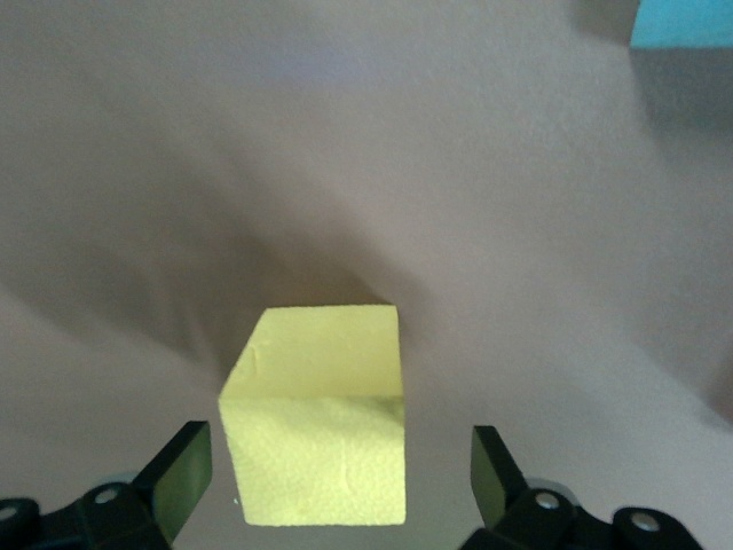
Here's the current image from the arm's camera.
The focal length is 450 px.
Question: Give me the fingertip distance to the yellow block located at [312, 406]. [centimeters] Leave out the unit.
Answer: 3.9

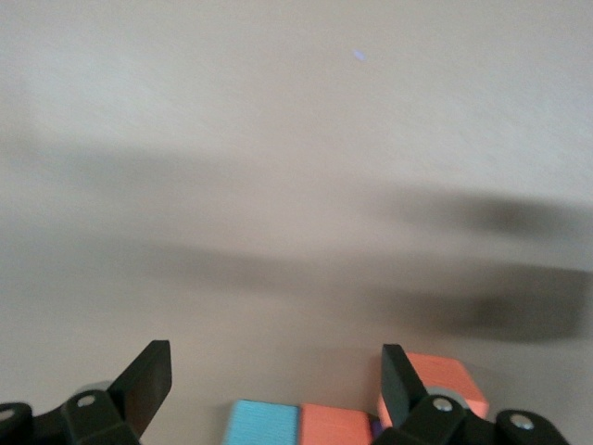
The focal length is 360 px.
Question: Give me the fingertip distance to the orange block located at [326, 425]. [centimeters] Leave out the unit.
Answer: 19.3

